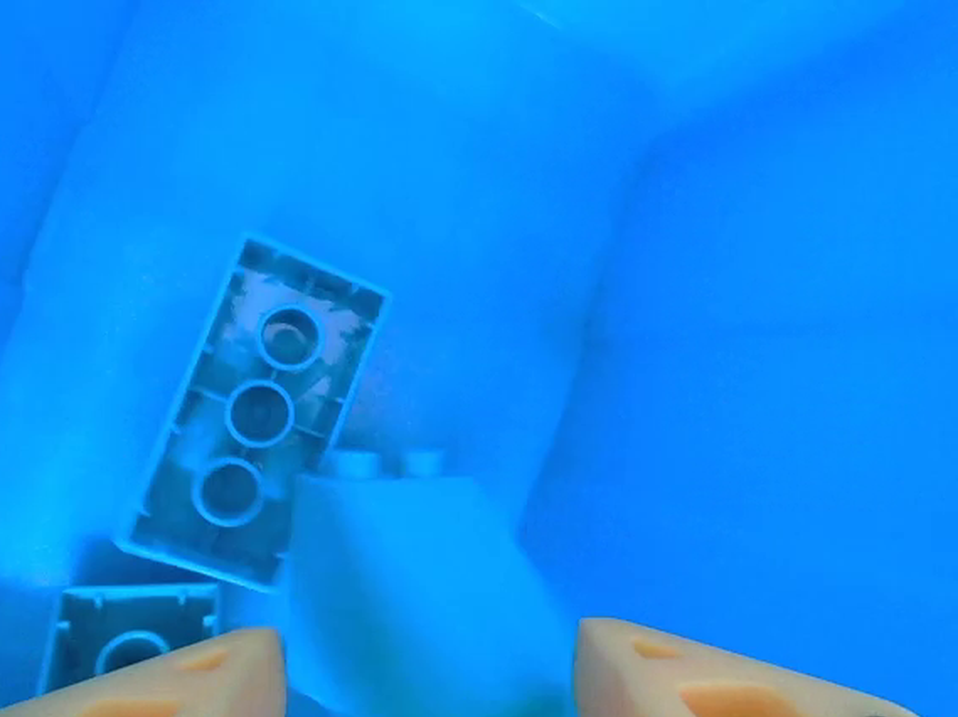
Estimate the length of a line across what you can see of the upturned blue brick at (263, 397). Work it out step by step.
Real size ≈ 7.2 cm
Opposite edges: (192, 569), (319, 263)
Size in the image = √((319 - 192)² + (569 - 263)²) = 331 px
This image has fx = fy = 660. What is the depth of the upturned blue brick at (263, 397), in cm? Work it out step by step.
Depth = focal length · real size / size in the image = 660 · 7.2 / 331 = 14.4 cm
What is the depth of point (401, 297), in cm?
16.0
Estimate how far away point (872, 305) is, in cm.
10.4
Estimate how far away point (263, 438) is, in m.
0.14
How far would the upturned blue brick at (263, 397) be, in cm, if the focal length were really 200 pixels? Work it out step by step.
Depth = focal length · real size / size in the image = 200 · 7.2 / 331 = 4.4 cm
